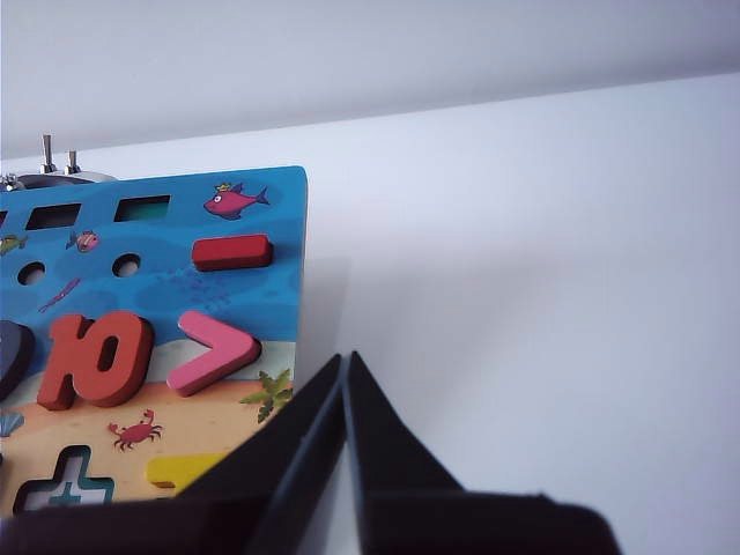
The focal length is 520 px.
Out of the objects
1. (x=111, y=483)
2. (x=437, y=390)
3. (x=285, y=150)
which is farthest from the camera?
(x=285, y=150)

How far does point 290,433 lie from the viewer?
0.09 meters

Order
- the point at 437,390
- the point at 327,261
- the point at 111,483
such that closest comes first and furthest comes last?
the point at 111,483, the point at 437,390, the point at 327,261

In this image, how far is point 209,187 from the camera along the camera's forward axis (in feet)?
0.87

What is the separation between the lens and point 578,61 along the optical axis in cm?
55.8

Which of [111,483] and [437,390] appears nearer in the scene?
[111,483]

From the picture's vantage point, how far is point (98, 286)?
23.7 cm

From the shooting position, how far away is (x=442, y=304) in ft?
0.96

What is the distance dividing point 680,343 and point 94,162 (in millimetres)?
544

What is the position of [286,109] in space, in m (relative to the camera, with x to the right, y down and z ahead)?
(-0.099, -0.182, 0.576)

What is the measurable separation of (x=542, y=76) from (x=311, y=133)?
0.26 meters

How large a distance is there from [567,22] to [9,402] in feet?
1.82

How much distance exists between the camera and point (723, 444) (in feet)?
0.71

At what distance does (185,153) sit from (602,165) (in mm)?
399

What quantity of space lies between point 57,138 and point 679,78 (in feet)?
2.24

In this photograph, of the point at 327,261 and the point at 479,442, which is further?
the point at 327,261

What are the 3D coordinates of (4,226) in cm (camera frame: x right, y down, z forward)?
(-18.6, -2.5, 26.4)

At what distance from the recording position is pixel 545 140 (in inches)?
17.38

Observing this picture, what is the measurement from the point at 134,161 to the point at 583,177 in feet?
1.39

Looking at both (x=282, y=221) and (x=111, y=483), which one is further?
(x=282, y=221)

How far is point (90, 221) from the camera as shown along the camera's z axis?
0.26 m

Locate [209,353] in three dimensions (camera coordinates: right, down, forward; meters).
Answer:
(-0.065, 0.030, 0.206)

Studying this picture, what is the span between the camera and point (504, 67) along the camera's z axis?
55.8 cm
